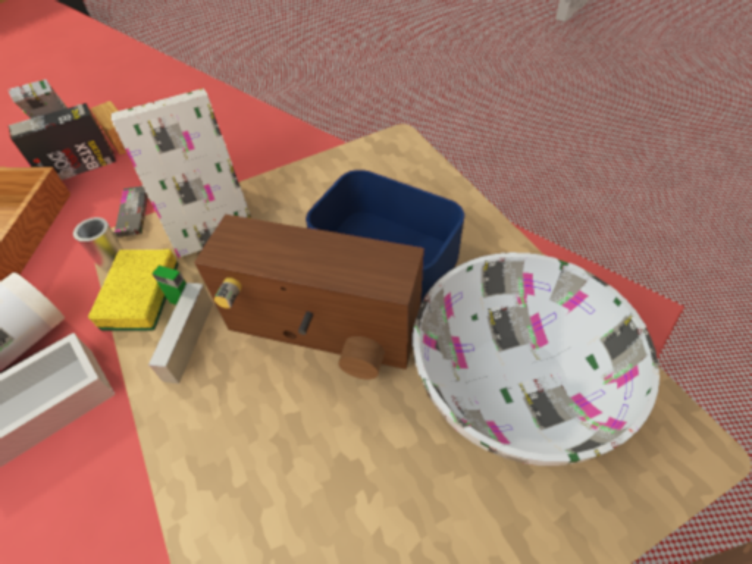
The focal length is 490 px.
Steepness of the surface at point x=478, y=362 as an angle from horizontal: 2°
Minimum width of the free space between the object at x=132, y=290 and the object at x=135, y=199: 1.7 in
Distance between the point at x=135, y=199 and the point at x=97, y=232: 3.2 in
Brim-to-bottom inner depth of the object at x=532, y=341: 2.6 in
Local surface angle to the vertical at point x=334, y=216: 0°
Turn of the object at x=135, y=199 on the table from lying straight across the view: 80°
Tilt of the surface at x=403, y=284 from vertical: 89°
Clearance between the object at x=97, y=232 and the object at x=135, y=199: 0.7 in
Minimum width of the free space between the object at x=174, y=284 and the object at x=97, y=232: 3.3 in
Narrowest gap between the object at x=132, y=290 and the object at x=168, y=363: 1.2 in
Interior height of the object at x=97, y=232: 1.7 in
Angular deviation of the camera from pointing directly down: 38°
